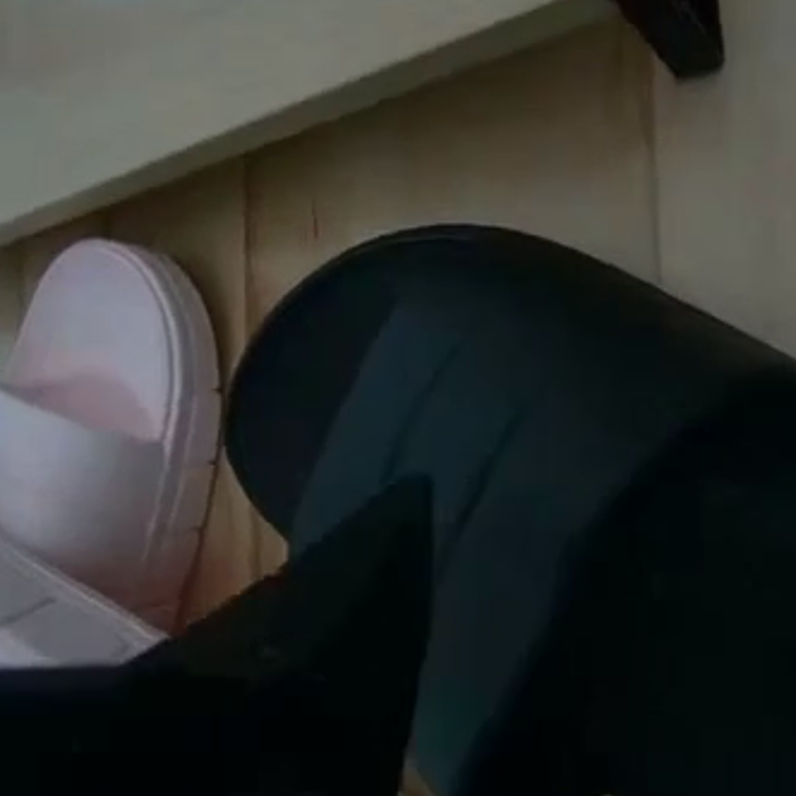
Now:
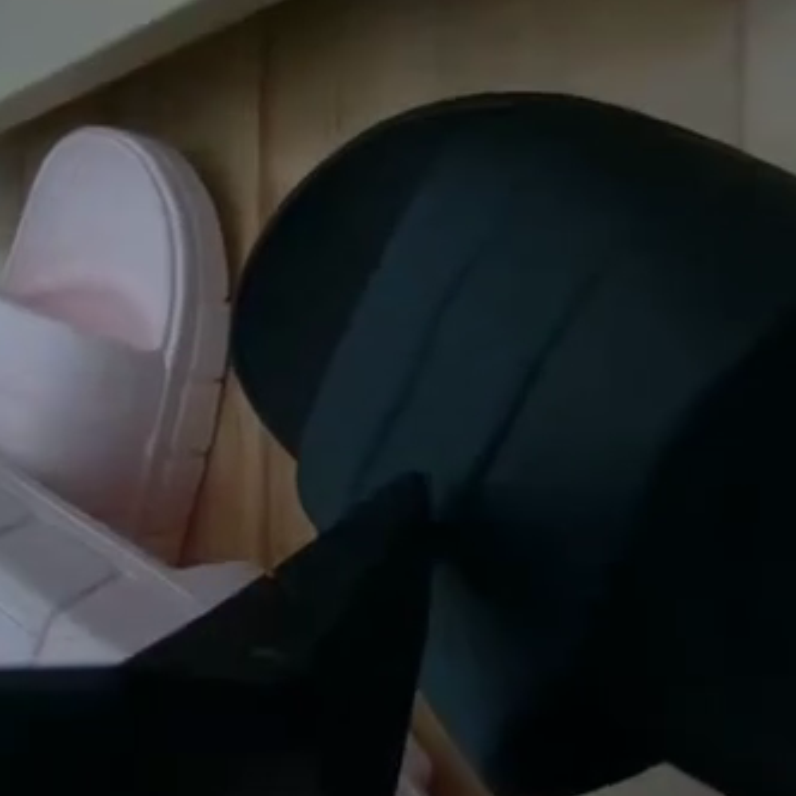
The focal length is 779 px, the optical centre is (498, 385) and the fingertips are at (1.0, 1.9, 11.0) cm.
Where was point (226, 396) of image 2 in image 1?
[218, 478]
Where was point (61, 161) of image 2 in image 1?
[63, 270]
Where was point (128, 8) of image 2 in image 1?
[131, 152]
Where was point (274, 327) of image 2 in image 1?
[265, 423]
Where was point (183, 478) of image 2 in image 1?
[180, 552]
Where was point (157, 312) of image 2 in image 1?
[155, 406]
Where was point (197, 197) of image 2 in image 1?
[190, 301]
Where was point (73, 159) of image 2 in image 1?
[74, 268]
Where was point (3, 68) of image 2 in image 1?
[14, 194]
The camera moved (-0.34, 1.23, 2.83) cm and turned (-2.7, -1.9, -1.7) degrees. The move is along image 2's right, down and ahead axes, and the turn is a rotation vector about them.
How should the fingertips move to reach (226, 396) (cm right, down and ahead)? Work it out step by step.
In image 1: (218, 478)
Lens distortion: small
Without the rotation = (218, 478) rotated by (2.7, 1.9, 1.7) degrees = (246, 432)
Parallax in y = 432 - 396 = 36 px
Pixels from centre = 432 - 385 = 47 px
Depth = (focal length × move down - pixels from centre × move ahead) / parallax = (779 × 1.23 - 47 × 2.83) / 36 = (958.17 - 133.01) / 36 = 825.16 / 36 = 22.9 cm
Right of the camera = (x - centre x) × depth / focal length = (226 - 498) × 22.9 / 779 = -8.0 cm
Down from the camera = (y - centre y) × depth / focal length = (396 - 385) × 22.9 / 779 = 0.3 cm
From the fingertips = (right, down, depth) - fingertips = (-8.0, 0.3, 22.9) - (1.0, 1.9, 11.0) = (-9.0, -1.6, 11.9) cm
Between the fingers? no
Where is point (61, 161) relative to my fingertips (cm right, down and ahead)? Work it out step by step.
In image 1: (63, 270)
Lens distortion: small
Without the rotation = (63, 270) rotated by (2.7, 1.9, 1.7) degrees = (97, 222)
Parallax in y = 222 - 161 = 61 px
Pixels from centre = 222 - 385 = -163 px
Depth = (focal length × move down - pixels from centre × move ahead) / parallax = (779 × 1.23 - (-163) × 2.83) / 61 = (958.17 - (-461.29)) / 61 = 1419.46 / 61 = 23.3 cm
Right of the camera ≈ -13.2 cm
Down from the camera ≈ -6.8 cm
From the fingertips = (right, down, depth) - fingertips = (-13.2, -6.8, 23.3) - (1.0, 1.9, 11.0) = (-14.2, -8.7, 12.3) cm
Between the fingers? no
